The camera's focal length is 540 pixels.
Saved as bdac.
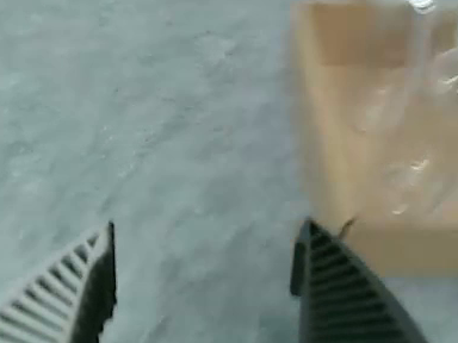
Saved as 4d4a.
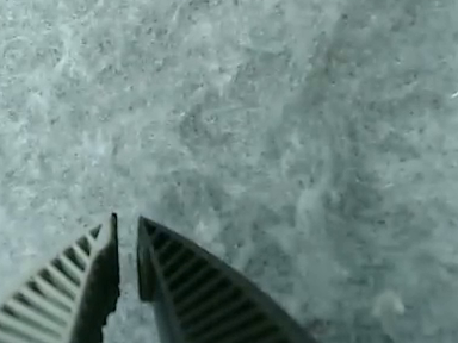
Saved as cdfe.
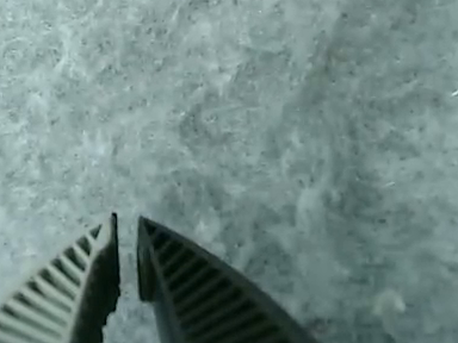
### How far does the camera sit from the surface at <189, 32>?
The surface at <189, 32> is at a depth of 17.5cm.

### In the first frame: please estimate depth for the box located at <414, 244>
The estimated depth of the box located at <414, 244> from the camera is 25.6cm.

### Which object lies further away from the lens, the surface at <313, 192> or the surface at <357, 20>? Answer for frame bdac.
Measured from the camera, the farther of the surface at <313, 192> and the surface at <357, 20> is the surface at <357, 20>.

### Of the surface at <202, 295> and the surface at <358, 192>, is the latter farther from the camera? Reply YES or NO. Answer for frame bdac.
YES

